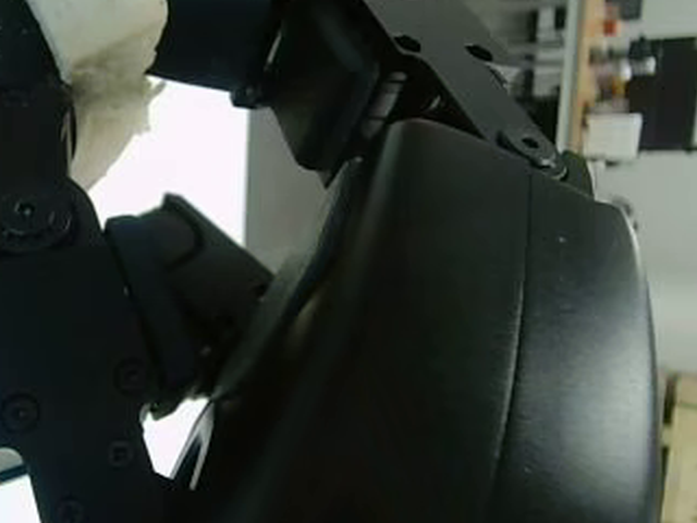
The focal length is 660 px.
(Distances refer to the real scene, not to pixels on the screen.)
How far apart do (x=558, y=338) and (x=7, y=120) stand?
68 mm

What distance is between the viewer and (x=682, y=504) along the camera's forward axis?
10.323 feet

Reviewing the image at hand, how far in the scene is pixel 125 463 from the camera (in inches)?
2.66

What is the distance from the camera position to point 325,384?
0.062m

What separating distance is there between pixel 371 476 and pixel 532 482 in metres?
0.015

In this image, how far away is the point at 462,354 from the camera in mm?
67

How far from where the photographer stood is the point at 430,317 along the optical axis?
2.65 inches

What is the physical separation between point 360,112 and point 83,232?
0.052 metres

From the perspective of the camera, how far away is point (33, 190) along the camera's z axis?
0.241 ft

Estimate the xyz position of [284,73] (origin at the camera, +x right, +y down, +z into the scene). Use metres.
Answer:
(-0.012, -0.034, 0.120)

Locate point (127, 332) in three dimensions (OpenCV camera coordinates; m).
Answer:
(-0.025, 0.008, 0.072)

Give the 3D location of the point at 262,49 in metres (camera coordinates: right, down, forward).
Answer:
(-0.015, -0.038, 0.119)

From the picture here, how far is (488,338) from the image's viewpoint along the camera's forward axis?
69 millimetres

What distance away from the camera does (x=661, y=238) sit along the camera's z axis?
359.6cm

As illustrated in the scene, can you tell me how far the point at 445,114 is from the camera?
0.103 m

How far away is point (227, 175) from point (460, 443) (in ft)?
1.707
